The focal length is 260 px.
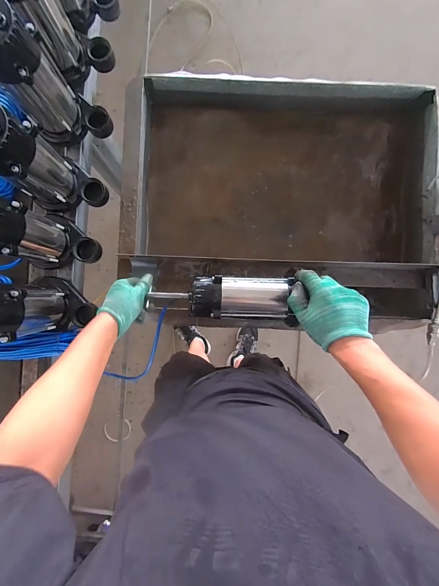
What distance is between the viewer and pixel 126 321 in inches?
17.67

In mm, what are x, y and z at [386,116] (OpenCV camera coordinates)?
(435, -464, 706)

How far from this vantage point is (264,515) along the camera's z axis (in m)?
0.199

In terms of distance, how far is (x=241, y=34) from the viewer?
1.528 m

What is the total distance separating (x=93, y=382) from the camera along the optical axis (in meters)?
0.376

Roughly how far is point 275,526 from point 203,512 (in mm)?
53

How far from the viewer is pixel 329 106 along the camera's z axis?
0.660 meters

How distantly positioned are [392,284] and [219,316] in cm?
42.0

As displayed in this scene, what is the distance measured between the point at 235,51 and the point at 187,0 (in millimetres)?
473

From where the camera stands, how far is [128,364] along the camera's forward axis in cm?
126.5

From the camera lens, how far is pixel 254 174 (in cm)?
74.2

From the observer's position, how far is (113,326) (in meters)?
0.425

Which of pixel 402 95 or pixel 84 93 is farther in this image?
pixel 402 95

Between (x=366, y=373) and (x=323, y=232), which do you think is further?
(x=323, y=232)

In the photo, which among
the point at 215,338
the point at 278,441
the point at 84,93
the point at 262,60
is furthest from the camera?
the point at 262,60

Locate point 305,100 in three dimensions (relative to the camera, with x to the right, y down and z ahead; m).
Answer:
(0.211, -0.483, 0.660)

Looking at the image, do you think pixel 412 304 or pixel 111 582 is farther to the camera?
pixel 412 304

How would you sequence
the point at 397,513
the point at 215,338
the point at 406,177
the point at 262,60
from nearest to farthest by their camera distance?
the point at 397,513 < the point at 406,177 < the point at 215,338 < the point at 262,60

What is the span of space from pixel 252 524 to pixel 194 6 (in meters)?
2.225

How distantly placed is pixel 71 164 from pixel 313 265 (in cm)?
59.2

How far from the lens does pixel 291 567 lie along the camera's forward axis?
0.549 ft

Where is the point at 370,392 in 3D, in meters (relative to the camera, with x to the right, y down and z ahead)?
(0.209, 0.141, 0.376)

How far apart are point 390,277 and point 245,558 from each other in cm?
63.0
